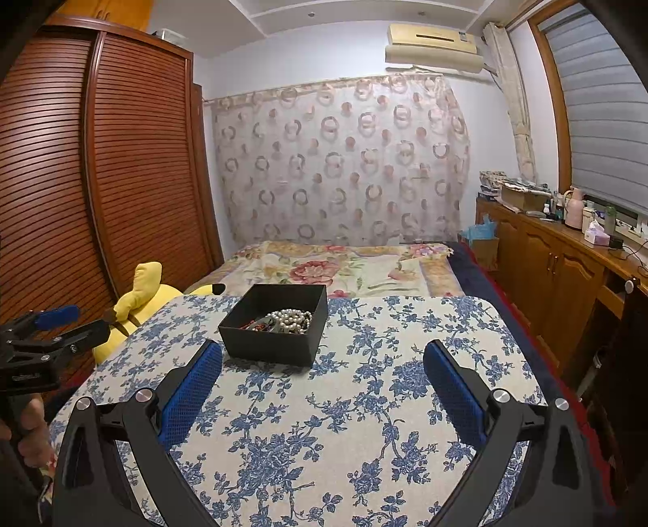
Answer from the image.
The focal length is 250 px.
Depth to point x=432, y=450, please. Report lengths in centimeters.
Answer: 18.0 cm
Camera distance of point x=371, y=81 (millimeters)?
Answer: 1644 mm
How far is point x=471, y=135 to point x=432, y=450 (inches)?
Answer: 93.2 in
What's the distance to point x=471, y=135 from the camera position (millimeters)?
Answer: 1671 mm
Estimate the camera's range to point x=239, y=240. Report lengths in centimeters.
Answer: 241.4 cm
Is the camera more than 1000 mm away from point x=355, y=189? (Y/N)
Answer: Y
